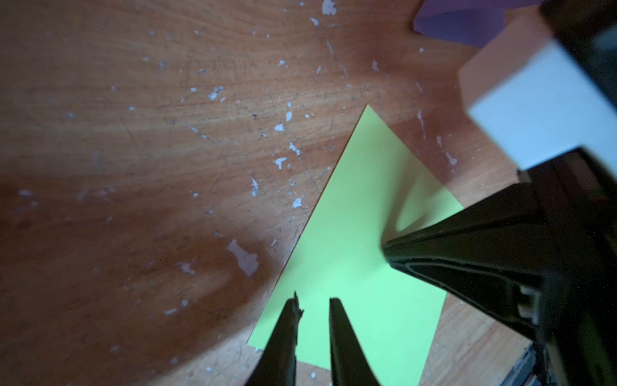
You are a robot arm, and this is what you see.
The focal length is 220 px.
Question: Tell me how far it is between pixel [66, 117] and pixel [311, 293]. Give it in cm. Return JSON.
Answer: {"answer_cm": 12.9}

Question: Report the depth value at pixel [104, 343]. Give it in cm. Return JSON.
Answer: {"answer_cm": 8.3}

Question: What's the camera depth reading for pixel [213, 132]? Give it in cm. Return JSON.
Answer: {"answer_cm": 10.0}

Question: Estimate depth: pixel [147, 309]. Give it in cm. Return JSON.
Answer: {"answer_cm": 8.9}

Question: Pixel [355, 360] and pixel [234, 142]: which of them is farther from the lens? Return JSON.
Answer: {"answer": "pixel [234, 142]"}

